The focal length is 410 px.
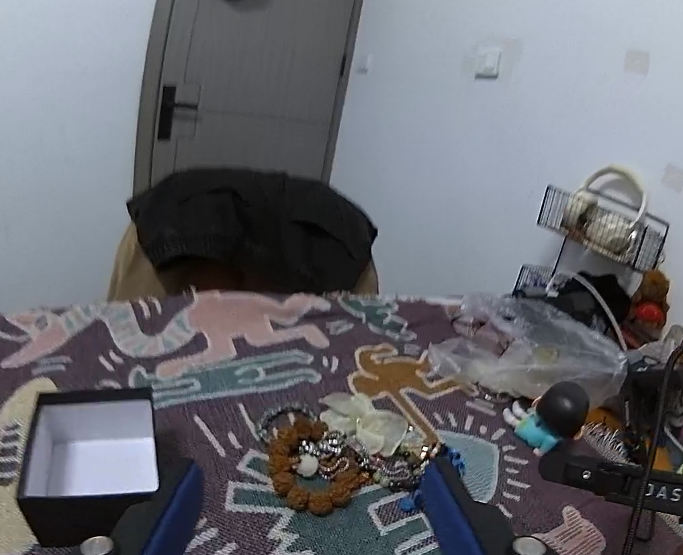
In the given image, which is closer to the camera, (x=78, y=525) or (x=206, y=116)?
(x=78, y=525)

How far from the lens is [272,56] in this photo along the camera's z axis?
5.188ft

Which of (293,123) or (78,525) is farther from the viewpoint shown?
(293,123)

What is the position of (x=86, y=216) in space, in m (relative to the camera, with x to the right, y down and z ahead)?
(-1.026, -0.296, 1.461)

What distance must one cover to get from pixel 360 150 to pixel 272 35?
2.104ft

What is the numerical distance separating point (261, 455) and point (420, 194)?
1.215 meters

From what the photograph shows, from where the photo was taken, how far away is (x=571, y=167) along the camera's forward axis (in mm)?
900

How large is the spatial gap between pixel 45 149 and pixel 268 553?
5.458 feet

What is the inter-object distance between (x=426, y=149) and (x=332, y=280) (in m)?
0.814

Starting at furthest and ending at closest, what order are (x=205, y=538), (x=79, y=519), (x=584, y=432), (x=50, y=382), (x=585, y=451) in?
(x=584, y=432) > (x=585, y=451) > (x=50, y=382) > (x=205, y=538) > (x=79, y=519)

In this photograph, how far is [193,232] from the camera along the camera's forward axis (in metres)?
0.681

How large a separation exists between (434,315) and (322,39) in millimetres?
1510

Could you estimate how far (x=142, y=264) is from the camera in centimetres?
65.6

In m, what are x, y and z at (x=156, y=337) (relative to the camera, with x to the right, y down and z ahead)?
(-0.229, 0.069, 0.475)

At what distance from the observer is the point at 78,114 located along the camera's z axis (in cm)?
128.7

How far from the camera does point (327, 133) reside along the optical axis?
1.860 m

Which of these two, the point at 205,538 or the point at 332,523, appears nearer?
the point at 205,538

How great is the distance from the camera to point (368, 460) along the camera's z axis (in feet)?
1.144

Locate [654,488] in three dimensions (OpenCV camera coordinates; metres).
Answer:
(0.156, 0.091, 0.138)

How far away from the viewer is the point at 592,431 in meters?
0.458

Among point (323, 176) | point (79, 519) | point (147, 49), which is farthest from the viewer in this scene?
point (323, 176)

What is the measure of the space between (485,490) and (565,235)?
64.2 cm

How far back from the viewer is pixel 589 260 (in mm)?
860
